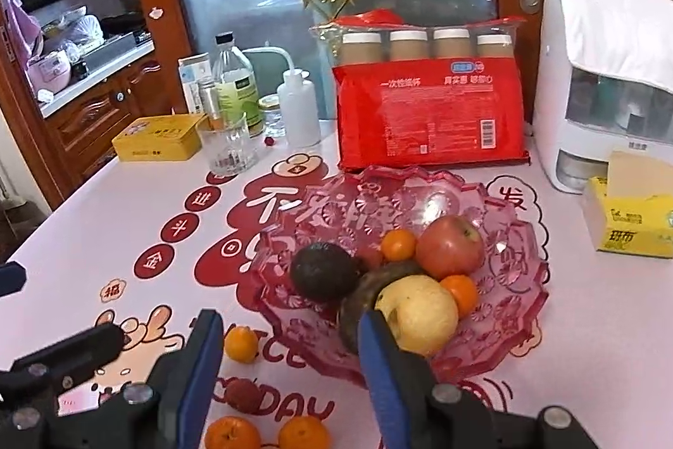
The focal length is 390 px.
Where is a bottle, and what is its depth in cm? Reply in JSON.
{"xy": [230, 67], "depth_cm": 64.1}
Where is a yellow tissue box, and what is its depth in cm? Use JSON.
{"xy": [170, 135], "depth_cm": 67.0}
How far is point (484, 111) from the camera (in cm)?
47.8
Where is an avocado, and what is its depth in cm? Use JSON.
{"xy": [321, 273], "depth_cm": 33.3}
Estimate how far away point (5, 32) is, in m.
0.93
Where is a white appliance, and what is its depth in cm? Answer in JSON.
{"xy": [589, 115], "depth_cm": 36.7}
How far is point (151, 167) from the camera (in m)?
0.69
